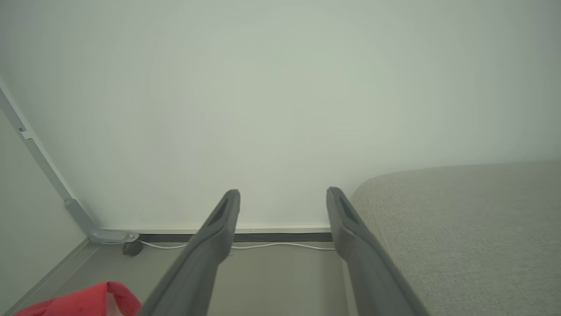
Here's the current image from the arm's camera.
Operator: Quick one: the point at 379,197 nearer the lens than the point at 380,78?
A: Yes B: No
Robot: A: Yes
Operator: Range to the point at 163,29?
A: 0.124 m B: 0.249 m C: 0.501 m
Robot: C: 0.501 m
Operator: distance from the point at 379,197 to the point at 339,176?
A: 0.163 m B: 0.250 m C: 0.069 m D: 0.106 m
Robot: B: 0.250 m
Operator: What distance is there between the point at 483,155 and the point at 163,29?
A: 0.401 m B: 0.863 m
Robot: B: 0.863 m
